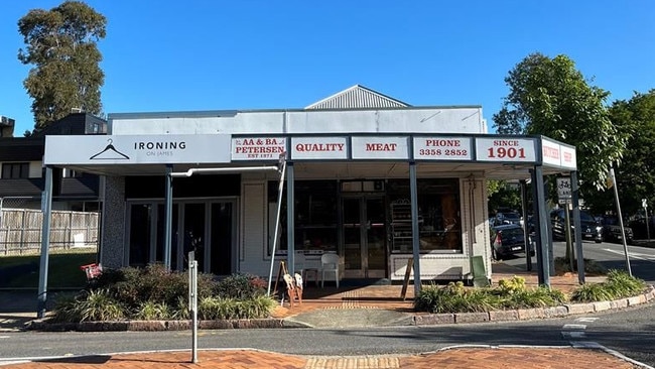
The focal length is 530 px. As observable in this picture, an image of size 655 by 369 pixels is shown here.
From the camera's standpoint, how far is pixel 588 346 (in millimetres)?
7359

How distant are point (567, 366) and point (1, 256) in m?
23.3

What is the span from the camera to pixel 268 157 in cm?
1165

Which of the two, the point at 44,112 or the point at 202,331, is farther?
the point at 44,112

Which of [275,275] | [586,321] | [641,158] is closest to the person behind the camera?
[586,321]

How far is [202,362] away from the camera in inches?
259

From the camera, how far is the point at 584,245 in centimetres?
2923

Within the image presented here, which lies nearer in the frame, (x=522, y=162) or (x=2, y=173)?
(x=522, y=162)

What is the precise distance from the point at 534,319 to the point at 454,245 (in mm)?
4692

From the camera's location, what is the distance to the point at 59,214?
2775cm

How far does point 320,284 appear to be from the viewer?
1455 cm

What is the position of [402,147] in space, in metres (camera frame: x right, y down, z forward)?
(1.64, -0.80, 11.66)

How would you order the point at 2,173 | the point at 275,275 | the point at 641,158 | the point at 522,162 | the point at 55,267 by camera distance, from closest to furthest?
the point at 522,162, the point at 275,275, the point at 55,267, the point at 641,158, the point at 2,173

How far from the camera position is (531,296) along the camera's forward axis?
10562mm

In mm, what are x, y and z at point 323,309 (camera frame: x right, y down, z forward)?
(-73, 2575, 11031)

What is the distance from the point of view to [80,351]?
7.80 m

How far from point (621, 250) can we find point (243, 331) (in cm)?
2269

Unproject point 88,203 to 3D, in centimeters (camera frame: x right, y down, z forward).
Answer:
(-1770, 138, 3944)

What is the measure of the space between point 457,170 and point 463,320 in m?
5.32

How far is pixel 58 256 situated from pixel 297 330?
16.2 meters

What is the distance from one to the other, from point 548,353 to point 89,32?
1834 inches

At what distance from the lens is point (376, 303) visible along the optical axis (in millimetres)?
11641

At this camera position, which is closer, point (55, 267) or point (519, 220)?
point (55, 267)
